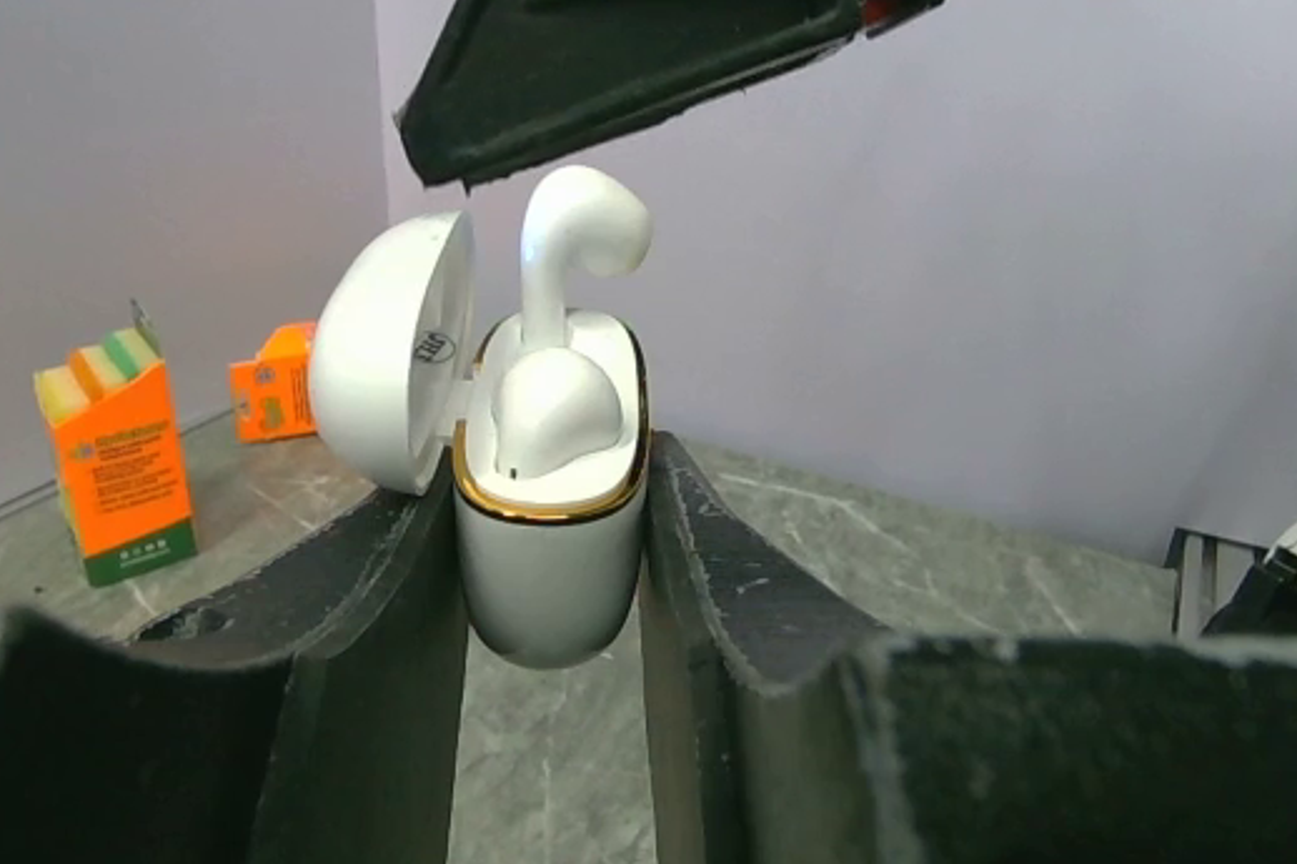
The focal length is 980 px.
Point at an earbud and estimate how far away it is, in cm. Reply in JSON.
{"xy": [587, 221], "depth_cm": 13.6}
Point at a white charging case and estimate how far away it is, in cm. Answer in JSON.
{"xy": [401, 391], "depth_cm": 10.5}
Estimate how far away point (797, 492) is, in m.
0.726
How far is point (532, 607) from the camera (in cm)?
11.2
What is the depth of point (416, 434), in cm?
10.9
